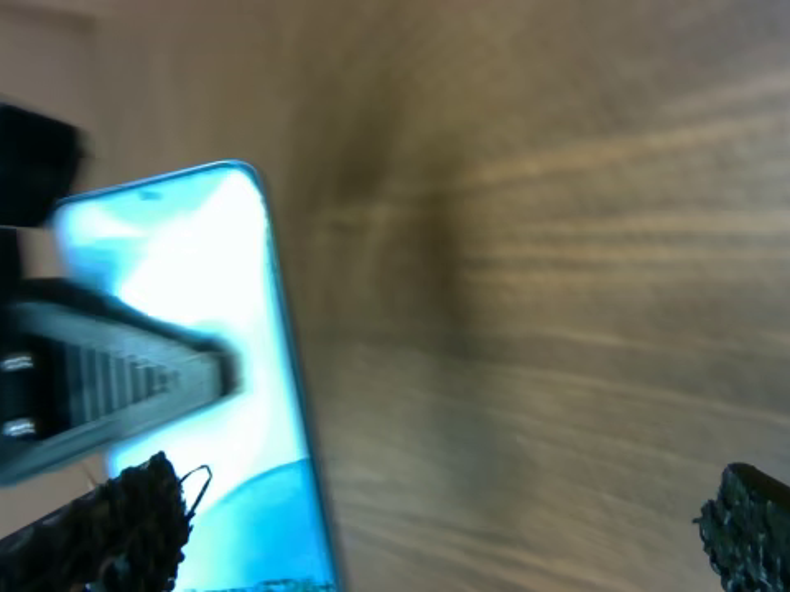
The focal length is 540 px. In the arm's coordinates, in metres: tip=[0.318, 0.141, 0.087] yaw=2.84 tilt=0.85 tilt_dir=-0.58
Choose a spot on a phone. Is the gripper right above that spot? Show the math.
Phone: pixel (165, 239)
Where the gripper would land: (703, 361)
Error right in the picture ≈ -0.130 m
Error up in the picture ≈ 0.034 m
Picture right, in the arm's axes = (cos(yaw), sin(yaw)) = (cos(2.84), sin(2.84)) = (-0.955, 0.297)
Picture up, in the arm's axes = (-sin(yaw), cos(yaw)) = (-0.297, -0.955)
Move = error right × picture right + error up × picture up = -0.130 × (-0.955, 0.297) + 0.034 × (-0.297, -0.955) = (0.114, -0.071) m
Target = tip + move = (0.318, 0.141) + (0.114, -0.071) = (0.432, 0.070) m
Distance to move = √(0.114² + (-0.071)²) = 0.134 m
Lined up (within 0.02 m)? 0.134 ≥ 0.02, so no
